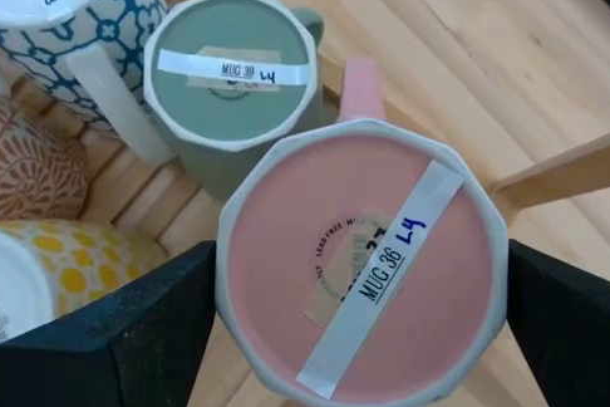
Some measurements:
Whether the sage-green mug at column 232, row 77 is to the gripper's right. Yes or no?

no

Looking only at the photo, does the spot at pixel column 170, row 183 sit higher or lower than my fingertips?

The spot at pixel column 170, row 183 is higher in the photo.

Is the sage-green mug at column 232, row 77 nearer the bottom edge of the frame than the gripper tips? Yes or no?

No.

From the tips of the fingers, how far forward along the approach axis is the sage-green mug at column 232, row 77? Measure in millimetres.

That'd be 67 mm.

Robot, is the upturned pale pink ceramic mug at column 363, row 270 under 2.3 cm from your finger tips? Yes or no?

yes

